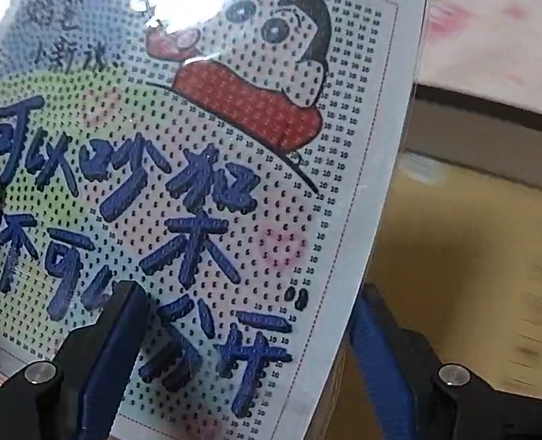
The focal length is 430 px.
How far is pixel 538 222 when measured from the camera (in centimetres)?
27.6

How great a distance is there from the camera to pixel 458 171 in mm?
306

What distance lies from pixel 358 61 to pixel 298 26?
0.077 feet

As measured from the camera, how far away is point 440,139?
295 mm

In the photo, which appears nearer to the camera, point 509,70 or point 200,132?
point 200,132

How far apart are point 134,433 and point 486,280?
244mm

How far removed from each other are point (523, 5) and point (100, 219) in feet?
1.682

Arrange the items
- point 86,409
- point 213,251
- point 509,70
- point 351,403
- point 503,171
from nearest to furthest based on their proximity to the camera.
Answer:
point 86,409 < point 213,251 < point 351,403 < point 503,171 < point 509,70

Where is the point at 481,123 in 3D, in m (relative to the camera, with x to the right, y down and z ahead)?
(0.144, -0.062, 0.263)

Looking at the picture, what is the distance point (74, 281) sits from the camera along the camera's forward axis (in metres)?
0.116

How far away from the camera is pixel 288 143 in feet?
0.403

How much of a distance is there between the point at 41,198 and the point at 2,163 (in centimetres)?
2.2

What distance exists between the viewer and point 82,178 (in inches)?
4.65

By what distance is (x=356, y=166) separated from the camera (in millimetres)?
123

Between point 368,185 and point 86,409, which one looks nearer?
point 86,409

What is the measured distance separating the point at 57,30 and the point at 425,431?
6.04 inches

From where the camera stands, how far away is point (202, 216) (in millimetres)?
116

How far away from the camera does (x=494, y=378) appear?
0.239 metres

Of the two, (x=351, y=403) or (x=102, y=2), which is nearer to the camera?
(x=102, y=2)

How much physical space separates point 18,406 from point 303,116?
10.6 cm

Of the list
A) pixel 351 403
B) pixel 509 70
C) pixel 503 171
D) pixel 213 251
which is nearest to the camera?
pixel 213 251

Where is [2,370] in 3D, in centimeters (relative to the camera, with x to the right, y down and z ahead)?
(-8.9, 5.3, 11.8)

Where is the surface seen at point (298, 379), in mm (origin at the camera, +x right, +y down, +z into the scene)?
(7, 42, 107)
